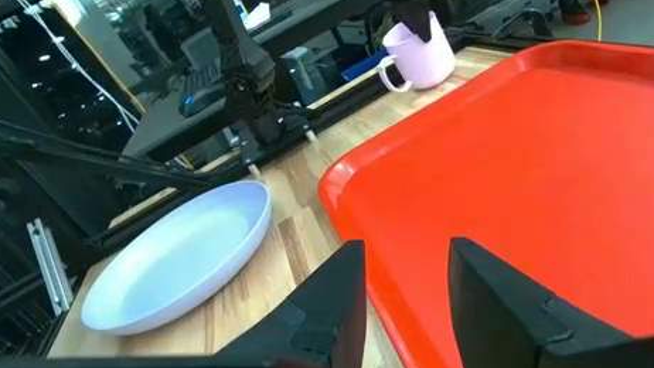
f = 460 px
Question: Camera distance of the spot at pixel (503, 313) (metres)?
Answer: Looks like 0.068 m.

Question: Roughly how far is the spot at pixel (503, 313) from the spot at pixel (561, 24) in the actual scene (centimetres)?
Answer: My estimate is 335.8 cm.

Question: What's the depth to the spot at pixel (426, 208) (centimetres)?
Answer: Roughly 43.2 cm.

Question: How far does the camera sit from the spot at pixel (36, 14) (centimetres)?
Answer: It's roughly 355.5 cm from the lens.

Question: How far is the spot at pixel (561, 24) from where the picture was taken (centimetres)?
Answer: Its depth is about 287.3 cm.

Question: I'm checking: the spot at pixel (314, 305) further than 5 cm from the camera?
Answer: yes

